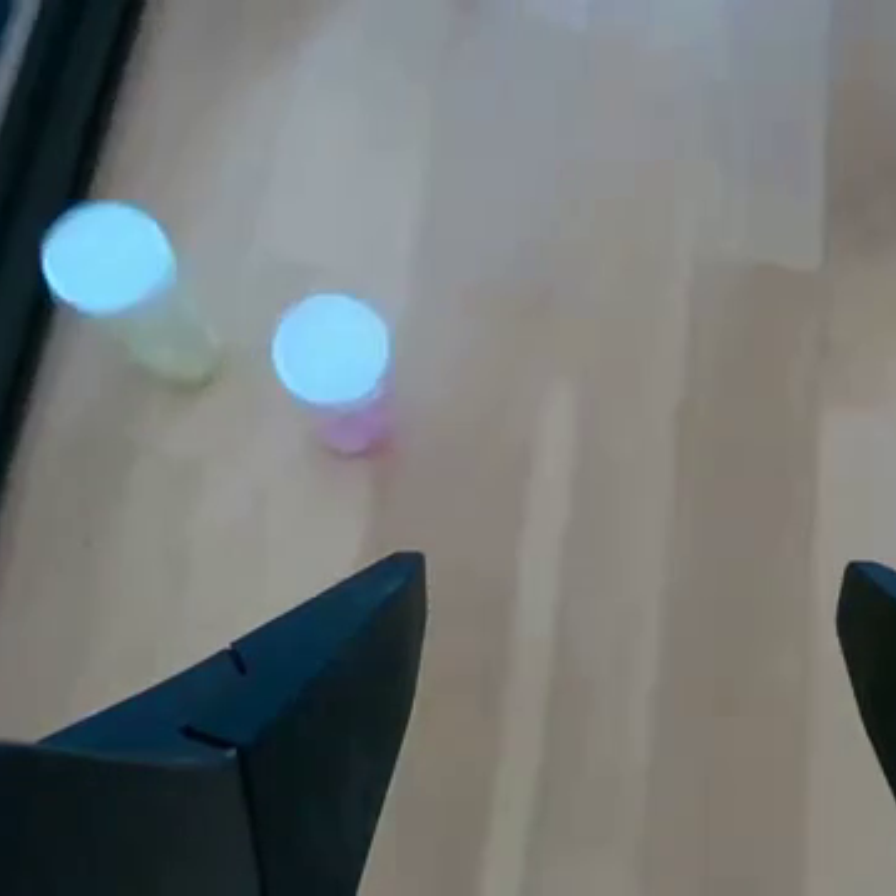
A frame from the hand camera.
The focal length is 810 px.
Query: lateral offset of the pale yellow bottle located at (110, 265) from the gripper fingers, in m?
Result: For the pale yellow bottle located at (110, 265): 0.114 m to the left.
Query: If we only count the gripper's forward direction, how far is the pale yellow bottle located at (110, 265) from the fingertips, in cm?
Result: Close to 9.1 cm.
